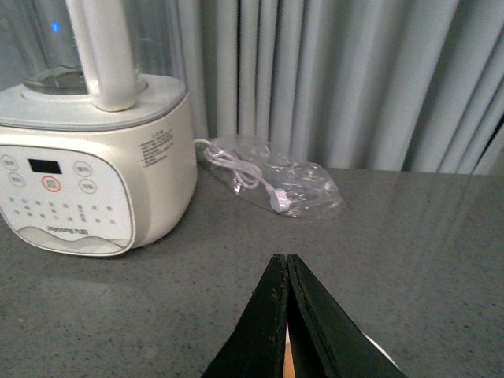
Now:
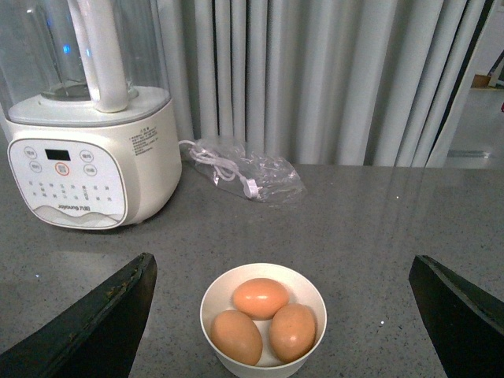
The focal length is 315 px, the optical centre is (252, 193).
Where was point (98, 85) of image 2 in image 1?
[97, 75]
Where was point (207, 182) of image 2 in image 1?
[226, 189]
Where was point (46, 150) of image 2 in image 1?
[30, 160]
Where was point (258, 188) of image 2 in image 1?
[290, 202]
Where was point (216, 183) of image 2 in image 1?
[236, 192]
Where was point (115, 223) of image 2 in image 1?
[119, 249]
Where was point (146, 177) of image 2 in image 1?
[158, 193]
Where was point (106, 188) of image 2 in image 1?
[109, 209]
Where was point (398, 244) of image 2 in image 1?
[464, 278]
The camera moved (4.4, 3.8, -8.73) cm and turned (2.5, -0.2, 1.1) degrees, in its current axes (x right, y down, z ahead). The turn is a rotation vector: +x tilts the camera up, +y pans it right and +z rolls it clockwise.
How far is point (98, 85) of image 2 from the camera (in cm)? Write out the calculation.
In image 1: (97, 75)
Lens distortion: small
Corrected for the turn = (97, 75) rotated by (-2.5, 0.2, -1.1) degrees = (99, 94)
Disparity in y = 94 - 85 = 9 px, too small to triangulate
Estimated depth ≈ 37.1 cm
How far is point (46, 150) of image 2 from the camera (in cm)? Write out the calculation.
In image 1: (30, 160)
Lens distortion: small
Corrected for the turn = (30, 160) rotated by (-2.5, 0.2, -1.1) degrees = (32, 178)
Disparity in y = 178 - 150 = 28 px
Pixels from centre = 178 - 193 = -15 px
Depth = (focal length * move down - pixels from centre * move ahead) / disparity = (315 * 3.8 - (-15) * (-8.73)) / 28 = (1197 - 130.95) / 28 = 1066.05 / 28 = 38.1 cm
